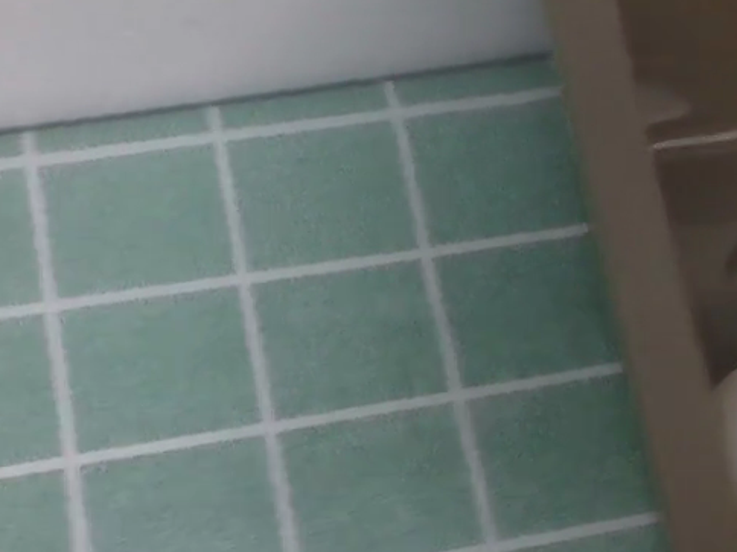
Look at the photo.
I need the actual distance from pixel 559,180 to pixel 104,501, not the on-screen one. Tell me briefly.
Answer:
The actual distance between pixel 559,180 and pixel 104,501 is close to 0.149 m.
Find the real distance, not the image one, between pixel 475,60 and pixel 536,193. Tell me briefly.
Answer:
Measured in 3D, the distance from pixel 475,60 to pixel 536,193 is 0.042 m.
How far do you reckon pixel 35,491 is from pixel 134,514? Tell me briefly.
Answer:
Pixel 134,514 lies at a distance from pixel 35,491 of about 0.024 m.
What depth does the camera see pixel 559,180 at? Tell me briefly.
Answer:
Pixel 559,180 sits 0.375 m from the camera.
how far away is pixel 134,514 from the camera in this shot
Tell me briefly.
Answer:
The distance from the camera to pixel 134,514 is 0.323 m.
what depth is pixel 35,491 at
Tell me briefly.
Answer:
The distance from the camera to pixel 35,491 is 0.322 m.
